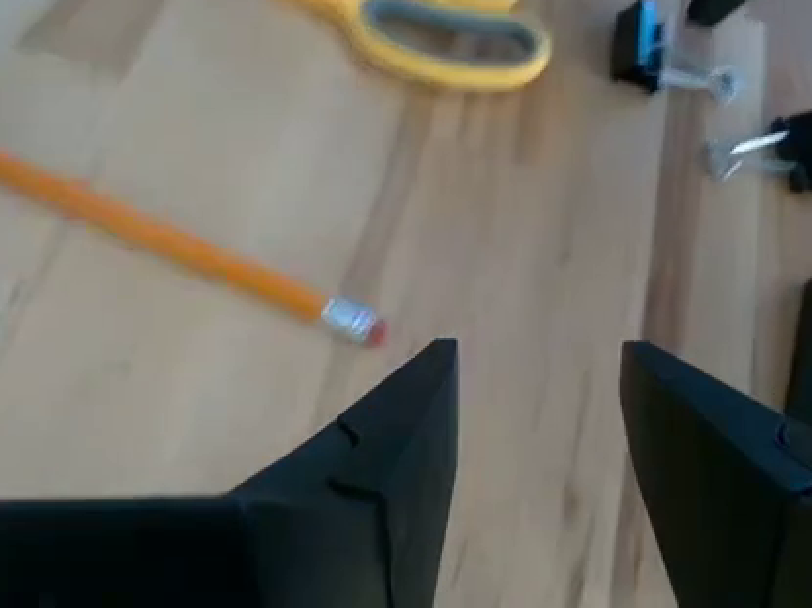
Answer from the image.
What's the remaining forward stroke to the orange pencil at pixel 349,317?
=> The along-axis distance from the fingertips to the orange pencil at pixel 349,317 works out to 71 mm.
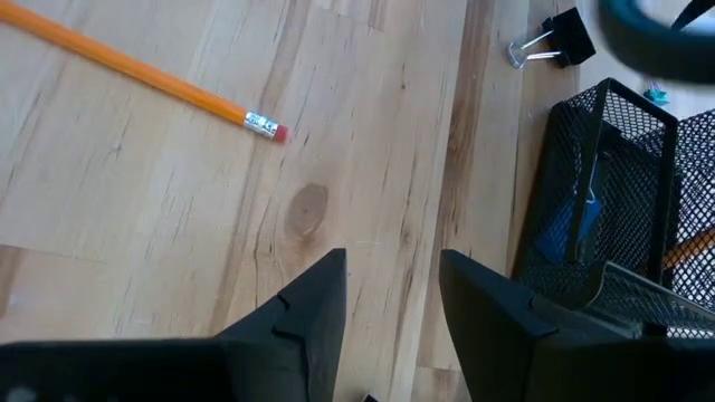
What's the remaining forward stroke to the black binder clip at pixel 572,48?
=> The along-axis distance from the fingertips to the black binder clip at pixel 572,48 works out to 153 mm.
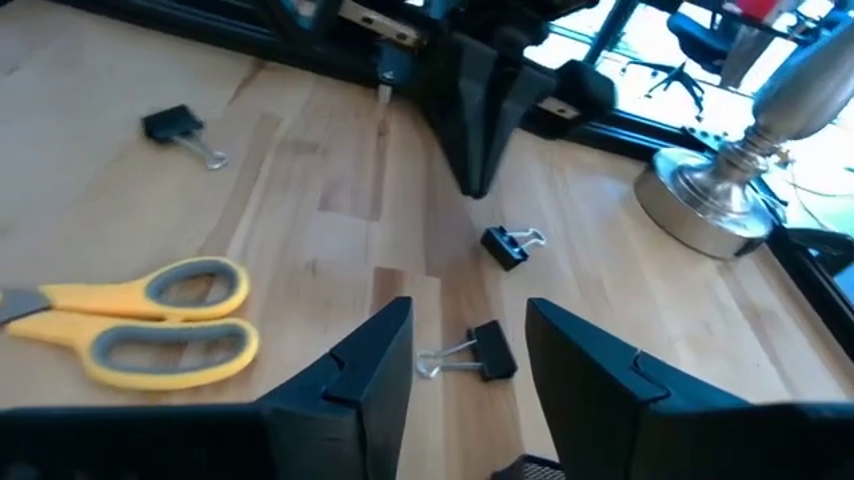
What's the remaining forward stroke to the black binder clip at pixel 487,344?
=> The along-axis distance from the fingertips to the black binder clip at pixel 487,344 works out to 120 mm.
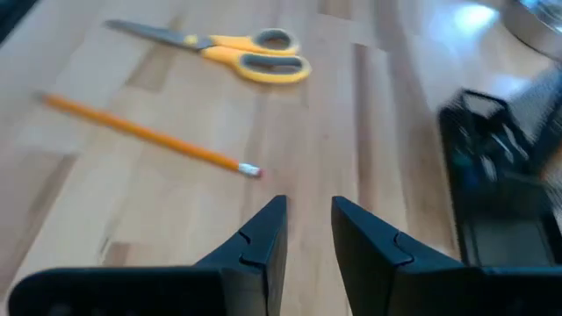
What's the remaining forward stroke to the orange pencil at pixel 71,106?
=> The along-axis distance from the fingertips to the orange pencil at pixel 71,106 works out to 124 mm.
